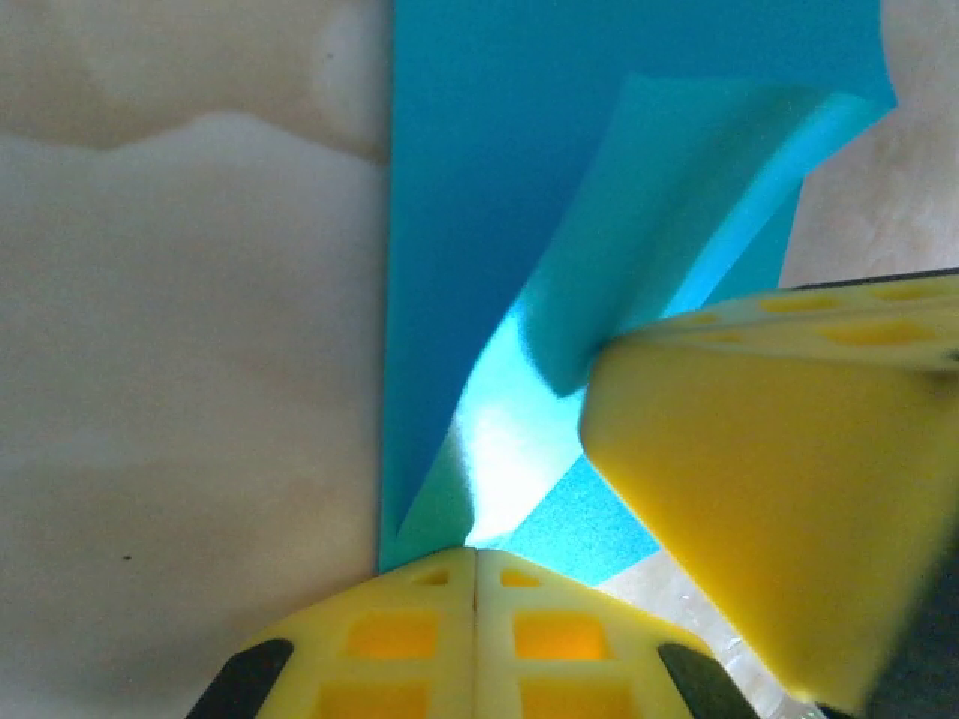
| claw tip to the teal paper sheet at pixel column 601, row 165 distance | 65 millimeters |
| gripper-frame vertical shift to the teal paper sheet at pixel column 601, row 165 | up by 61 millimeters |
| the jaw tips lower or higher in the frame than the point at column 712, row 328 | lower |
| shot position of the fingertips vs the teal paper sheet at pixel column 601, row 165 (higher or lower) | lower |
